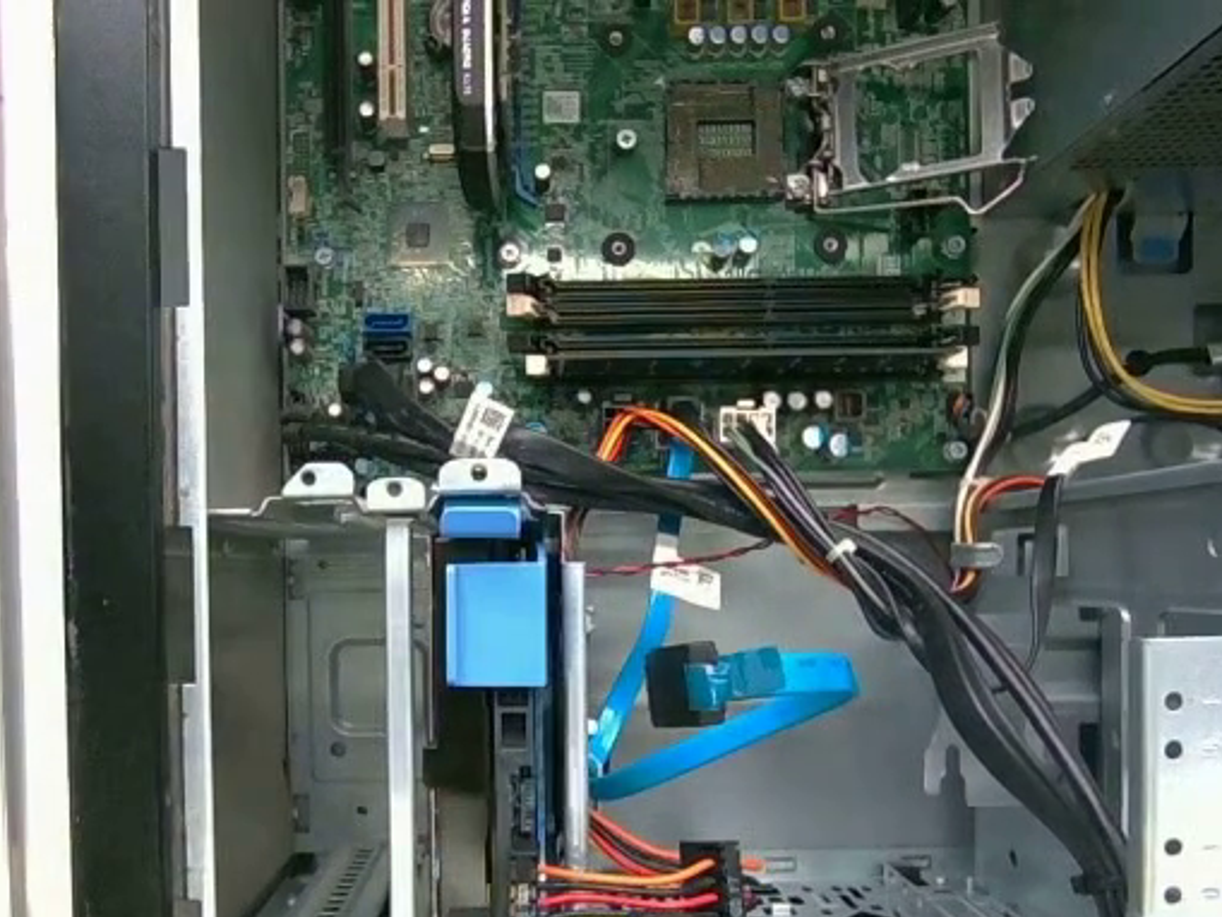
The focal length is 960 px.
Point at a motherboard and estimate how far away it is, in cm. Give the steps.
Location: (541, 193)
Endpoints: (284, 238), (973, 238)
Apparent size = 973 - 284 = 689 px
Actual size ≈ 24.4 cm
Distance from the camera = focal length · actual size / apparent size = 960 · 24.4 / 689 = 34.0 cm
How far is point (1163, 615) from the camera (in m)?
0.235
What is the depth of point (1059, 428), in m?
0.342
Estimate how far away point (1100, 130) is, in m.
0.278
